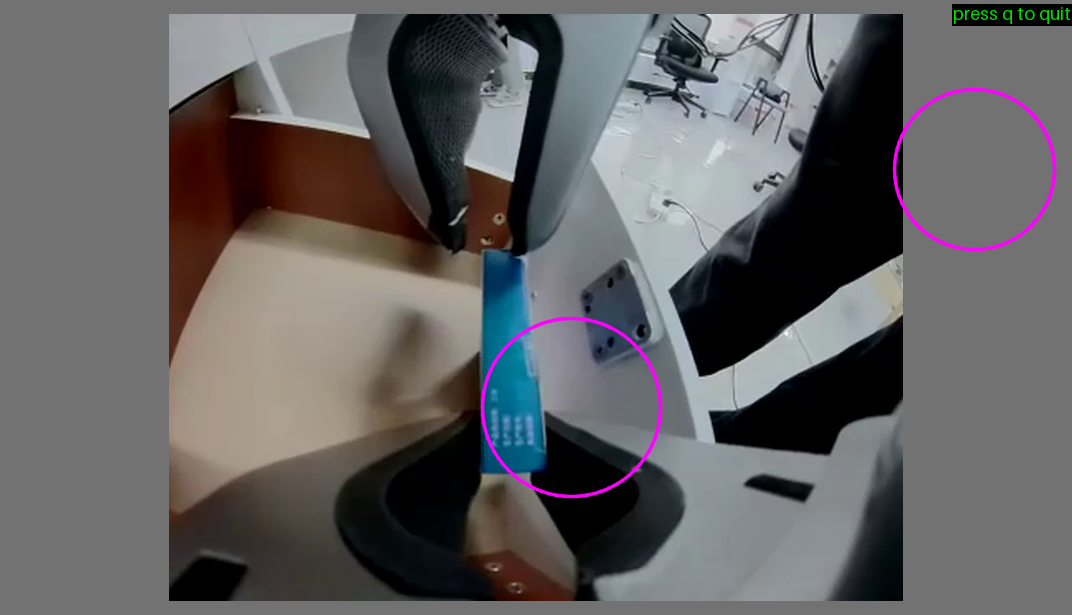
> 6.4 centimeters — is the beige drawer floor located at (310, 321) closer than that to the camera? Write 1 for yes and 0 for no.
0
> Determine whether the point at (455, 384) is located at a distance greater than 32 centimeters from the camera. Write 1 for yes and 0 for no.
0
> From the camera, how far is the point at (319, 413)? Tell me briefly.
It's about 10.5 centimeters away.
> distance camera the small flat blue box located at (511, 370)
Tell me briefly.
Around 8.7 centimeters.
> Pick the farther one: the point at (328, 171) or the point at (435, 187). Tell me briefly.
That's the point at (328, 171).
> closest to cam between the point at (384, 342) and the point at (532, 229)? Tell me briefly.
The point at (532, 229) is nearer.
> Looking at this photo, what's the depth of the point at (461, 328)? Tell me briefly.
17.7 centimeters from the camera.
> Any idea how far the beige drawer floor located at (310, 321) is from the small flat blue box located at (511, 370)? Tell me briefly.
That's roughly 13.8 centimeters.
